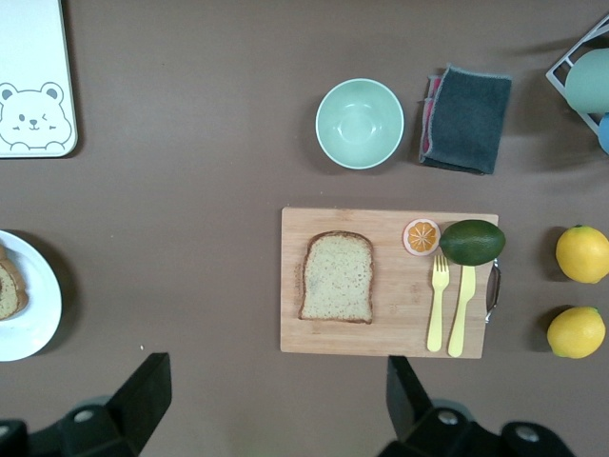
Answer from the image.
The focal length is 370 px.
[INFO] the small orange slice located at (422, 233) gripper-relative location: Right: 7.5 inches / up: 0.3 inches / forward: 15.8 inches
